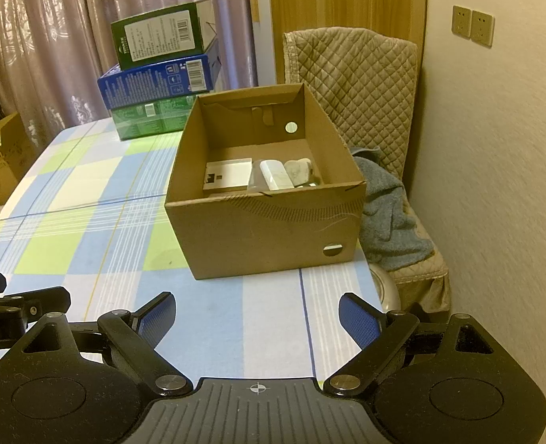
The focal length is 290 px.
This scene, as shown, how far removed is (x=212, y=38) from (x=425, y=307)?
97.9cm

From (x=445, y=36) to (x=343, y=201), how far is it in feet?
2.524

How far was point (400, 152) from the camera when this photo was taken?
926 millimetres

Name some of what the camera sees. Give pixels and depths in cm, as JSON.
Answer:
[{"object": "grey towel", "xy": [389, 212], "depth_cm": 80.5}, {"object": "white tube", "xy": [276, 175], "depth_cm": 46.2}, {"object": "quilted chair", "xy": [362, 82], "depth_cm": 78.7}, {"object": "white flat packet", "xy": [227, 175], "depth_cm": 53.6}]

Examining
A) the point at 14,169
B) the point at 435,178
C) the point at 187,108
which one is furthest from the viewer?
the point at 14,169

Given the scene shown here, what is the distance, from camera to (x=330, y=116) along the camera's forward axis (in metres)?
0.842

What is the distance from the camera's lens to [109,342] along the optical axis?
2.79 inches

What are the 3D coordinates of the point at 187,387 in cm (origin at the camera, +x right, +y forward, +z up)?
(-1.8, 5.5, -3.5)

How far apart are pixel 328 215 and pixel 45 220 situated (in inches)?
22.29

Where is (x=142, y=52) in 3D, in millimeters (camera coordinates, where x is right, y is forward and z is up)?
(-286, 540, 380)

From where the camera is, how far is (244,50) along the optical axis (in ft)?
4.757

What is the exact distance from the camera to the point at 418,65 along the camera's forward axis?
82.2cm

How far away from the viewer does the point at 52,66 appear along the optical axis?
1.240 m

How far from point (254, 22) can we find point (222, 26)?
0.408 m

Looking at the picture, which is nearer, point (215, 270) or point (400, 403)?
point (400, 403)

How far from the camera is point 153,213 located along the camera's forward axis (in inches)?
19.07

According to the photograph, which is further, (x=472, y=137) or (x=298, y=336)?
(x=472, y=137)

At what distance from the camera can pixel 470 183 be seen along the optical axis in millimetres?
719
